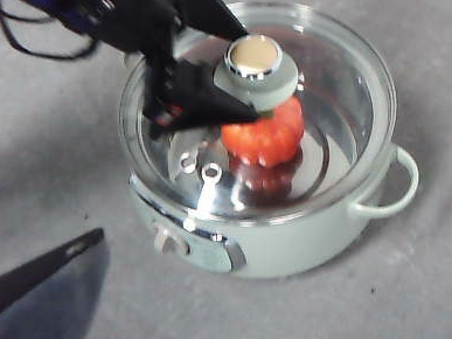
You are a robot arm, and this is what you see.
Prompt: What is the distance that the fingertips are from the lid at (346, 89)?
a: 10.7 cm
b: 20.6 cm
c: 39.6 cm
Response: c

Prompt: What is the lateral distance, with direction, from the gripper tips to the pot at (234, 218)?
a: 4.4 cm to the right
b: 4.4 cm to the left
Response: b

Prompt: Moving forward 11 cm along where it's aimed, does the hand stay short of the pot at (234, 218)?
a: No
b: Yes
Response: b

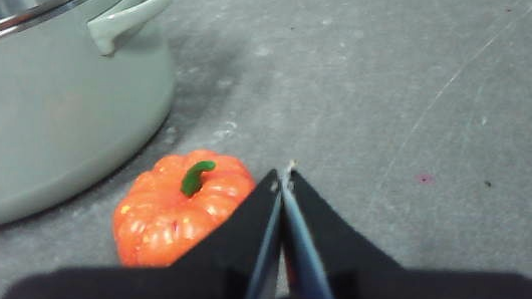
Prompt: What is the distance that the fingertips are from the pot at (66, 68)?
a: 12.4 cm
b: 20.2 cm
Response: b

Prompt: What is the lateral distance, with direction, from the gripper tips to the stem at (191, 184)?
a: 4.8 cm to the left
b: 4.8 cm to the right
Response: a

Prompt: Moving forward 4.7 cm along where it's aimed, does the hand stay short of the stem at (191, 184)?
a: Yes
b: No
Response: a

